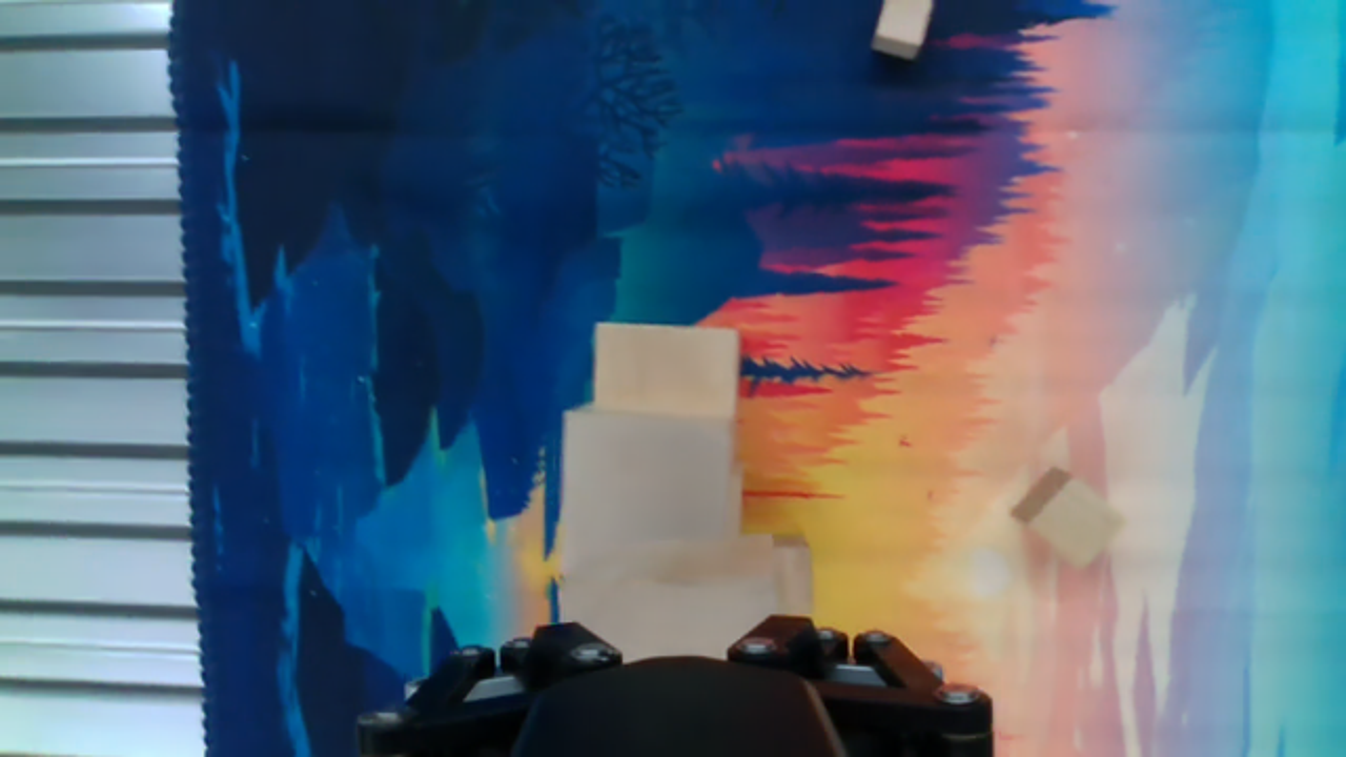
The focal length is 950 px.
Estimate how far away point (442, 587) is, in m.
0.468
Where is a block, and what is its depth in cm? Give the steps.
Pixel: (665, 366)
Edges: (596, 367), (739, 374)
Size in the image = √((739 − 596)² + (374 − 367)²) = 143 px
Physical size ≈ 6.0 cm
Distance from the camera = focal length × physical size ÷ size in the image = 950 × 6.0 ÷ 143 = 39.9 cm
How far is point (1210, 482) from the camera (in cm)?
43.6
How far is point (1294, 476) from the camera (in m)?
0.433
